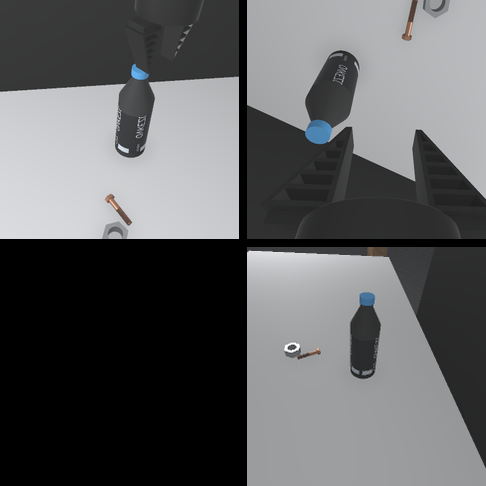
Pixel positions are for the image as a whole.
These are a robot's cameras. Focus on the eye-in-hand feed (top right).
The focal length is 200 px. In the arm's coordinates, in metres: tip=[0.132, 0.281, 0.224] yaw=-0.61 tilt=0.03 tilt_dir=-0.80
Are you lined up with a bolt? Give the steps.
Bolt: at (410, 21)
Where the gripper would land: (383, 25)
Offset right in the image ≈ 0.046 m
Offset up in the image ≈ 0.011 m
Image right, in the arm's axes = (cos(yaw), sin(yaw)) = (cos(-0.61), sin(-0.61)) = (0.820, -0.573)
Image up, in the arm's axes = (-sin(yaw), cos(yaw)) = (0.573, 0.820)
Move = offset right × image right + offset up × image up = 0.046 × (0.820, -0.573) + 0.011 × (0.573, 0.820) = (0.044, -0.017) m
New position = tip + move = (0.132, 0.281) + (0.044, -0.017) = (0.176, 0.264) m
Length of the move = √(0.044² + (-0.017)²) = 0.047 m
Lined up (within 0.02 m)? 0.047 ≥ 0.02, so no
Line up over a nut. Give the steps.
Nut: at (437, 10)
Where the gripper would land: (383, 25)
Offset right in the image ≈ 0.090 m
Offset up in the image ≈ 0.030 m
Image right, in the arm's axes = (cos(yaw), sin(yaw)) = (cos(-0.61), sin(-0.61)) = (0.820, -0.573)
Image up, in the arm's axes = (-sin(yaw), cos(yaw)) = (0.573, 0.820)
Move = offset right × image right + offset up × image up = 0.090 × (0.820, -0.573) + 0.030 × (0.573, 0.820) = (0.091, -0.027) m
New position = tip + move = (0.132, 0.281) + (0.091, -0.027) = (0.223, 0.254) m
Length of the move = √(0.091² + (-0.027)²) = 0.095 m
Lined up already (within 0.02 m)? 0.095 ≥ 0.02, so no
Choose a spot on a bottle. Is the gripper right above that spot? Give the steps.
Bottle: at (331, 95)
Where the gripper would land: (383, 25)
Offset right in the image ≈ -0.069 m
Offset up in the image ≈ -0.055 m
Image right, in the arm's axes = (cos(yaw), sin(yaw)) = (cos(-0.61), sin(-0.61)) = (0.820, -0.573)
Image up, in the arm's axes = (-sin(yaw), cos(yaw)) = (0.573, 0.820)
Move = offset right × image right + offset up × image up = -0.069 × (0.820, -0.573) + (-0.055) × (0.573, 0.820) = (-0.088, -0.006) m
New position = tip + move = (0.132, 0.281) + (-0.088, -0.006) = (0.044, 0.275) m
Length of the move = √((-0.088)² + (-0.006)²) = 0.088 m
Lined up (within 0.02 m)? 0.088 ≥ 0.02, so no
